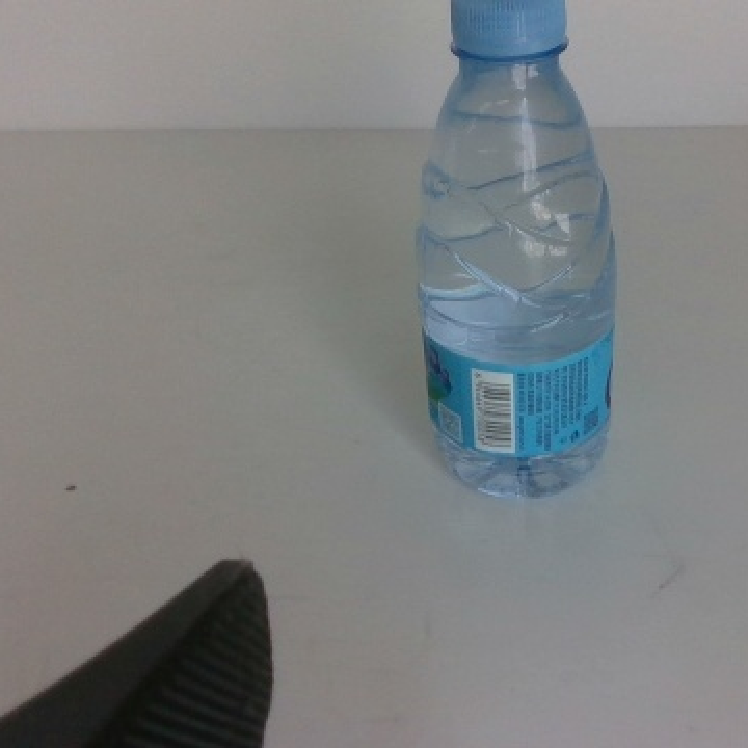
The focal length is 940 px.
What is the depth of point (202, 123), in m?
0.622
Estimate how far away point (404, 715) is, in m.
0.260
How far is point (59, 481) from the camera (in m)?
0.343
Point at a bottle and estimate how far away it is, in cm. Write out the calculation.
Location: (516, 237)
Edge pixels: (418, 248), (613, 248)
Span in the image = 613 - 418 = 195 px
Real span ~ 6.1 cm
Distance = focal length * real span / span in the image = 940 * 6.1 / 195 = 29.4 cm
